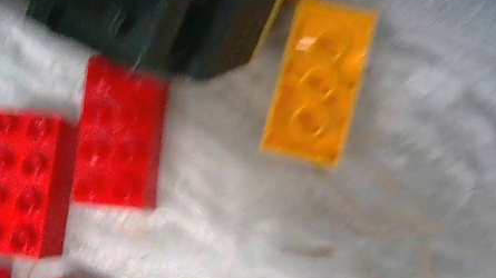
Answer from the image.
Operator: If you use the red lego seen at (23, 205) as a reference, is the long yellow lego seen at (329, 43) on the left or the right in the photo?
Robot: Right.
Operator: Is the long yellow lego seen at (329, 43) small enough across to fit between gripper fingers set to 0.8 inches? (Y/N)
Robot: N.
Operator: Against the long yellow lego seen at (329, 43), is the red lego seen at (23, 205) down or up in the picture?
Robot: Down.
